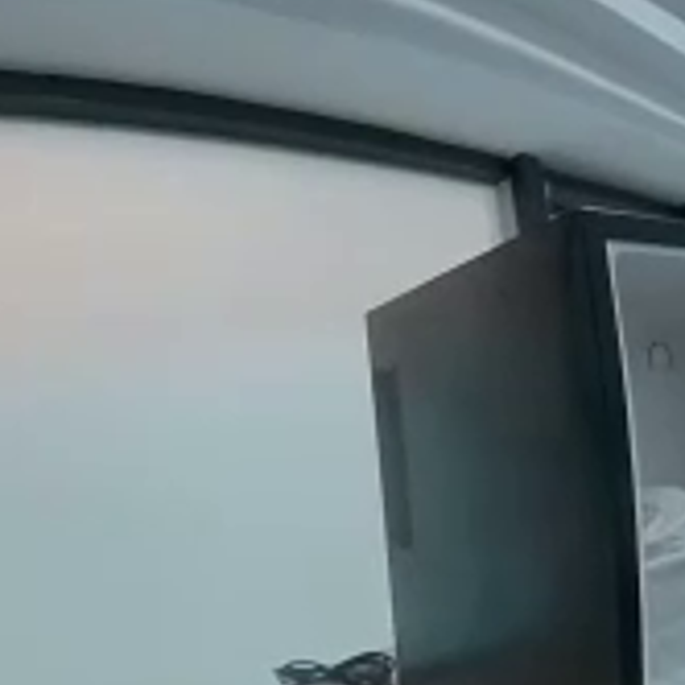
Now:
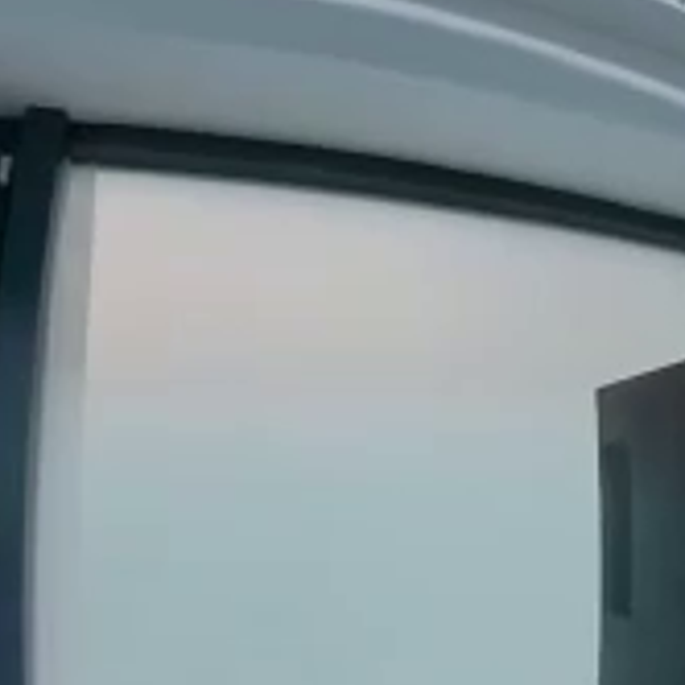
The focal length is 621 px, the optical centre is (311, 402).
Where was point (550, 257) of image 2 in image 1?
[340, 190]
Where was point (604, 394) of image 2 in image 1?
[373, 317]
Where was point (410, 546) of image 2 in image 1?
[209, 496]
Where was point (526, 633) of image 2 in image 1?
[340, 572]
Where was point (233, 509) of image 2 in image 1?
[14, 476]
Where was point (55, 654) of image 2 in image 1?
out of view
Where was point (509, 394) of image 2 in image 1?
[302, 331]
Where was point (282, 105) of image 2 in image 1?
[41, 33]
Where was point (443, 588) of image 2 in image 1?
[249, 535]
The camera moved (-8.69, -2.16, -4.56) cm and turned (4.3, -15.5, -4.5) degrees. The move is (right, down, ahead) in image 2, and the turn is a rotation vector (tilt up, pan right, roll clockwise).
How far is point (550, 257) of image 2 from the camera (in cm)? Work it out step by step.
Match in image 1: (340, 190)
Lens distortion: too large to triangulate
Estimated depth ≈ 136.3 cm
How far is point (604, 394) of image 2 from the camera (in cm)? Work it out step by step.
Match in image 1: (373, 317)
Lens distortion: too large to triangulate
Estimated depth ≈ 69.6 cm
